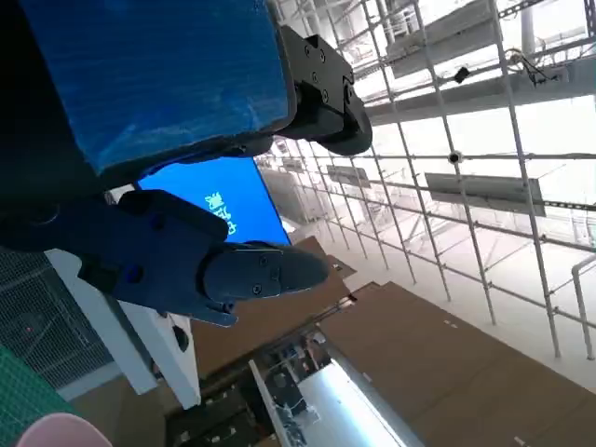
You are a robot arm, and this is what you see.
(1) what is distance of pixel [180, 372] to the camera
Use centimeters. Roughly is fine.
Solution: Maybe 103 cm.
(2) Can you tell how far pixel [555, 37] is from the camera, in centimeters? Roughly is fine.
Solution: That's 211 cm.
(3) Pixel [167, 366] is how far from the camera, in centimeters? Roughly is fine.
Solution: It's about 101 cm away.
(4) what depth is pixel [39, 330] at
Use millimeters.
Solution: Estimated at 1105 mm.
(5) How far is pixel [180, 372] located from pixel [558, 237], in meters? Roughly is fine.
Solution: 2.89 m or so.
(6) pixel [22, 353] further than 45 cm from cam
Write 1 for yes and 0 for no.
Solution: 1
